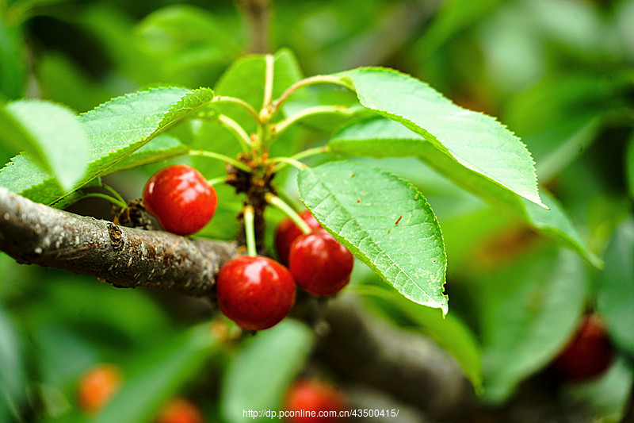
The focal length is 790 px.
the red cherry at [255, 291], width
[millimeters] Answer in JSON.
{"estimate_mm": 20}
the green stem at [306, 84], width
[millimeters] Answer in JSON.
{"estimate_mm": 2}
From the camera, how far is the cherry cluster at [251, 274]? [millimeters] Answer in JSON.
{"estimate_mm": 198}
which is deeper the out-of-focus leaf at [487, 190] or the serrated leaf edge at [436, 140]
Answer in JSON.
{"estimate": "out-of-focus leaf"}
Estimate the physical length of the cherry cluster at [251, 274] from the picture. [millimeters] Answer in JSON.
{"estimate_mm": 54}
